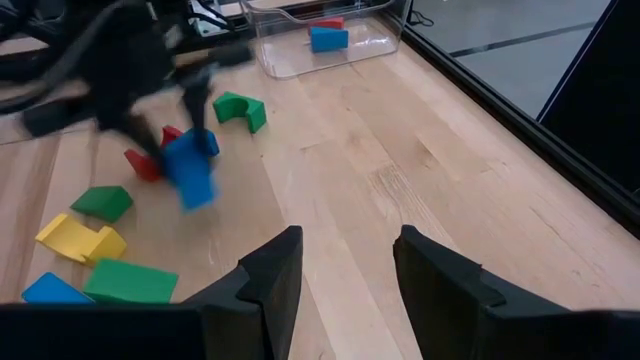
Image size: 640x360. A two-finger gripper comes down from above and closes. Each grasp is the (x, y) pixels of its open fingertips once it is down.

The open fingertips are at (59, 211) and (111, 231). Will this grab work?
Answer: No

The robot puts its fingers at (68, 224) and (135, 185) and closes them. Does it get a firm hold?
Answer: No

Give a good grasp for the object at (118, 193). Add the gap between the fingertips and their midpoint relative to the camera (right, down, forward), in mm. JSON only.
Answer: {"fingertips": [[79, 193], [132, 212]], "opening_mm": 74, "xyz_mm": [-228, 23, 338]}

